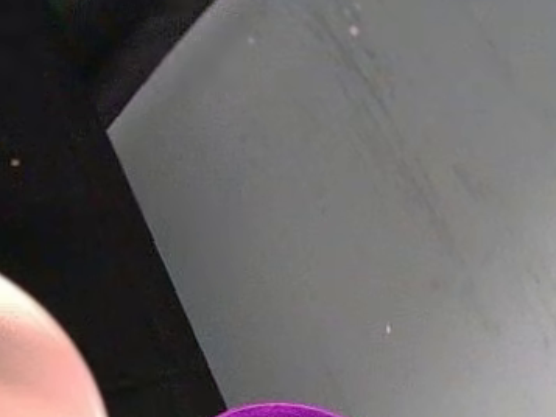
(1) How far away does the spot at pixel (478, 346) sit from the point where this was shot in inches?
Solution: 25.2 inches
(2) Determine whether the spot at pixel (201, 213) is positioned farther from the camera than the spot at pixel (453, 42). Yes or no?
Solution: yes
(3) how far between the spot at pixel (73, 383) and the spot at pixel (453, 42)
I need it in inches.
Solution: 23.4 inches
(4) How much more remote from the camera is the spot at pixel (337, 403) than the spot at pixel (73, 383) in inches?
Solution: 18.5 inches
(5) What's the camera depth reading for the spot at pixel (200, 232) in inches?
Solution: 32.7 inches
